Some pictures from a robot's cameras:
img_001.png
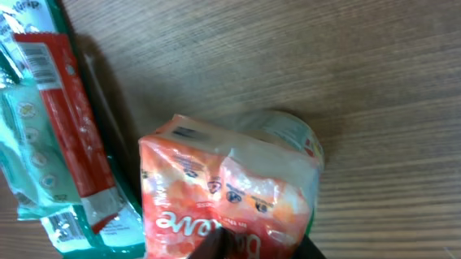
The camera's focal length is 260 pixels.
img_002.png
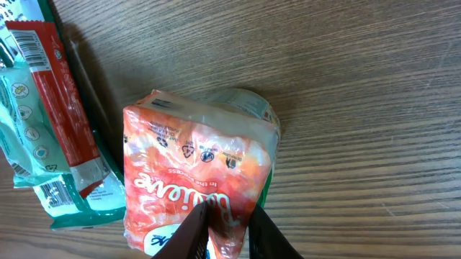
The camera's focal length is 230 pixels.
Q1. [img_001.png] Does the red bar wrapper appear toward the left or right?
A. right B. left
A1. B

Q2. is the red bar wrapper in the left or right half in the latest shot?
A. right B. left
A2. B

